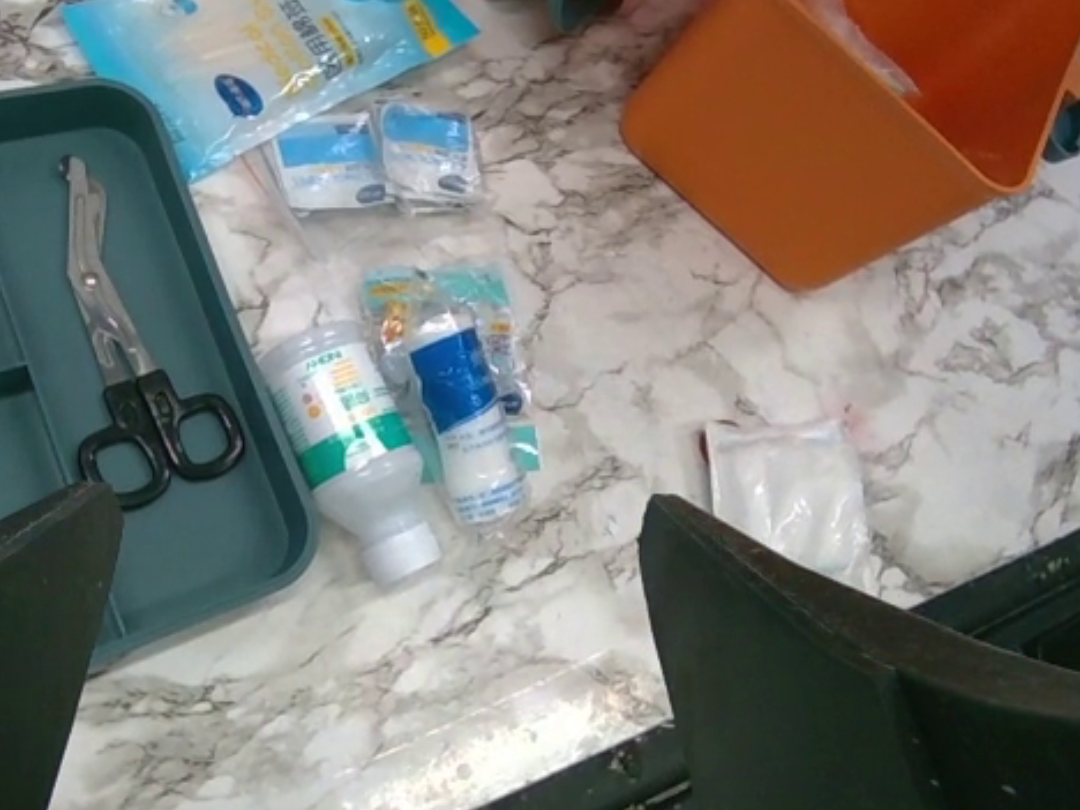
Calling sorted(objects, key=lambda o: o.y) on pixel coordinates with y pointing down, which is first, the blue packet seen at (245, 45) or the white bottle seen at (338, 409)? the blue packet
If the photo were rotated 90 degrees clockwise, which would be further left: the white bottle seen at (338, 409) or the blue packet seen at (245, 45)? the white bottle
